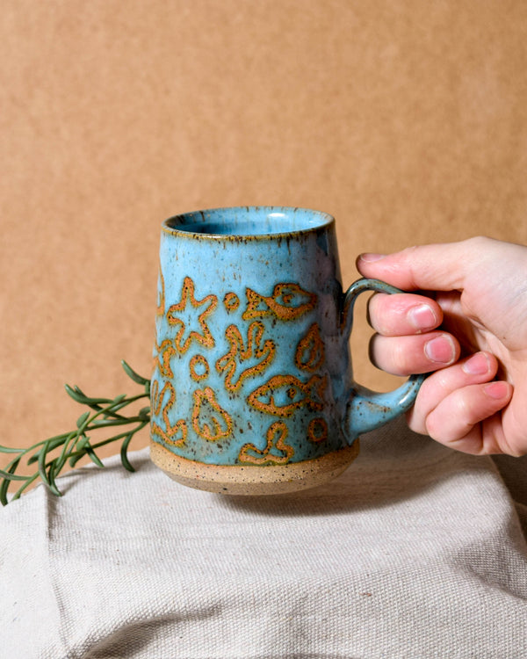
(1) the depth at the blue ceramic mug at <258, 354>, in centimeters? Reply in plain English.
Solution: The blue ceramic mug at <258, 354> is at a depth of 53.7 centimeters.
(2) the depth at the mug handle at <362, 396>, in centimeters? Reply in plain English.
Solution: The mug handle at <362, 396> is at a depth of 56.9 centimeters.
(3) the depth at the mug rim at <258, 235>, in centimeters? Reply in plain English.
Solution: The mug rim at <258, 235> is at a depth of 52.5 centimeters.
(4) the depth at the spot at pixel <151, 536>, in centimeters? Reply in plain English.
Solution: The spot at pixel <151, 536> is at a depth of 56.3 centimeters.
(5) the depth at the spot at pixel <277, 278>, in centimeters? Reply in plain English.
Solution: The spot at pixel <277, 278> is at a depth of 53.2 centimeters.
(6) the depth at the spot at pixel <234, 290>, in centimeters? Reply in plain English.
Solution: The spot at pixel <234, 290> is at a depth of 53.1 centimeters.
